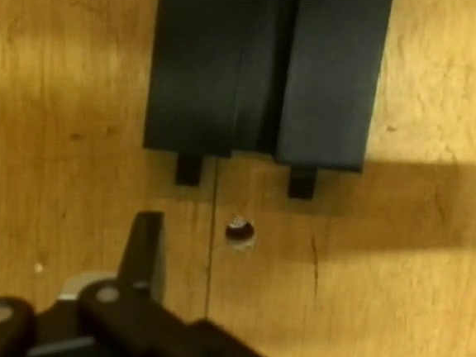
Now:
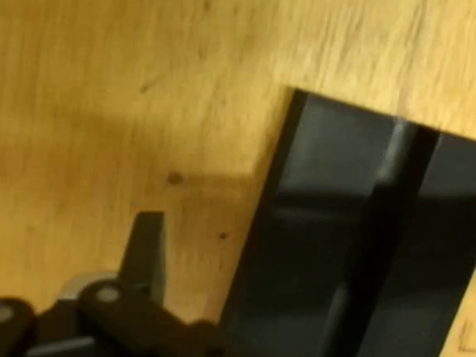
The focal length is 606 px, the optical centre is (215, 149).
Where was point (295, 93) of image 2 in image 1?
out of view
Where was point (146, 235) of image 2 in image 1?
on the gripper
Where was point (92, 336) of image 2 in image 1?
on the gripper
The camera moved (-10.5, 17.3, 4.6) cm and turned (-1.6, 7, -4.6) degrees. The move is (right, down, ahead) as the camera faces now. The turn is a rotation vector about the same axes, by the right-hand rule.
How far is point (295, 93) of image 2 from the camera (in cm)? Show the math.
Same point in image 1: out of view, so can't triangulate
Depth ≈ 16.4 cm
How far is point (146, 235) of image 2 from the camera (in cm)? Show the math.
Same point in image 1: it moves with the camera, so can't triangulate
Depth ≈ 13.9 cm
